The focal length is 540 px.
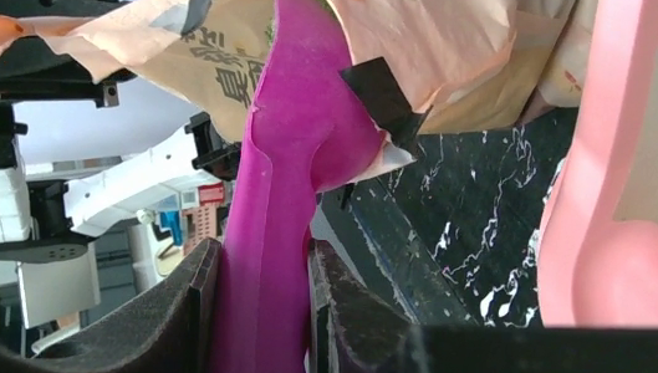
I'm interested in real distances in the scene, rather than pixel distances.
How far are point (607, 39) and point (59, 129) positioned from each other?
0.880 metres

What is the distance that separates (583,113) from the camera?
170 millimetres

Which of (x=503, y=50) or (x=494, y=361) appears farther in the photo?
(x=503, y=50)

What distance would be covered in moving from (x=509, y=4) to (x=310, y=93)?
97mm

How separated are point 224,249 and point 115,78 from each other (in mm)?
274

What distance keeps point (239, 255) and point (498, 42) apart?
0.141 m

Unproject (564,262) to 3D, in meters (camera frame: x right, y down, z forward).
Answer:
(0.085, 0.028, 0.202)

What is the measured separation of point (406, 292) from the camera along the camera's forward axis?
52.0cm

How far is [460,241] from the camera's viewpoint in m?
0.429

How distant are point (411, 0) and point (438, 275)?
0.313 metres

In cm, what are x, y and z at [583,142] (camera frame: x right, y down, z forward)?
(8.0, -1.4, 17.5)

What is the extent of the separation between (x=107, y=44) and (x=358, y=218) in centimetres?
41.0

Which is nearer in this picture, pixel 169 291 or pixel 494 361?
pixel 494 361

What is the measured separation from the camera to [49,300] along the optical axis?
106.9cm

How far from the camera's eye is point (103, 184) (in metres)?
0.627

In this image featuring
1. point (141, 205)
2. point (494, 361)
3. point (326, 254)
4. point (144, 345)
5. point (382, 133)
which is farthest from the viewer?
point (141, 205)

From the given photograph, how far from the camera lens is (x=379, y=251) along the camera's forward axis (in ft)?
1.836

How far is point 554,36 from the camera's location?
26.3cm

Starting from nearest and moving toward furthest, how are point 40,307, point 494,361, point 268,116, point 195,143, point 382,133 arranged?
point 494,361, point 268,116, point 382,133, point 195,143, point 40,307

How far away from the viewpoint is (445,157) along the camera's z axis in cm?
43.3

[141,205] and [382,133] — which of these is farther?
[141,205]

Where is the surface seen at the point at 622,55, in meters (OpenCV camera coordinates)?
(0.075, -0.034, 0.143)

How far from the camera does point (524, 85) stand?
27.8 cm
